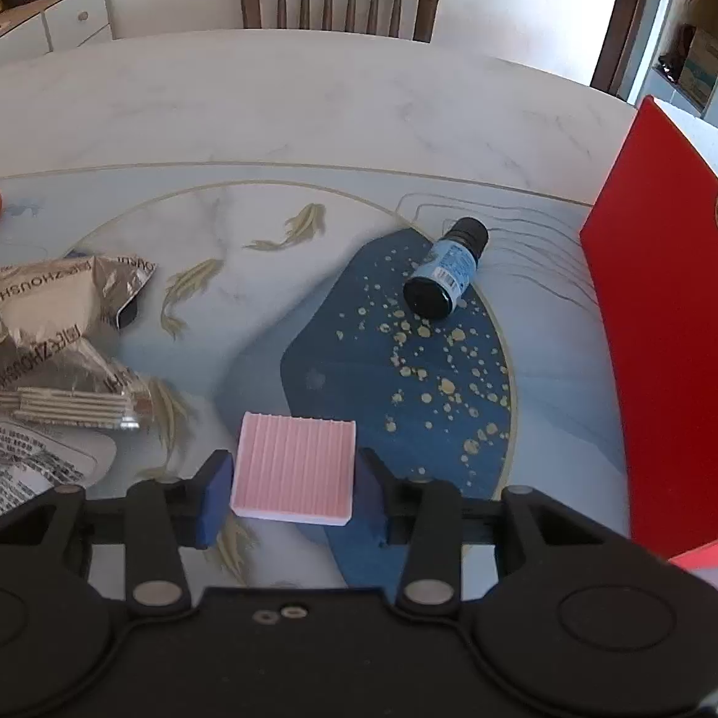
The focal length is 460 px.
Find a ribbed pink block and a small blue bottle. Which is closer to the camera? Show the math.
Ribbed pink block: pixel (292, 465), depth ≈ 14.6 cm
Small blue bottle: pixel (440, 281), depth ≈ 19.2 cm
Depths: 14.6 < 19.2
Closer: ribbed pink block
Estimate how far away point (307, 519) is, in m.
0.139
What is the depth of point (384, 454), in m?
0.175
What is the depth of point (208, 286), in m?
0.223
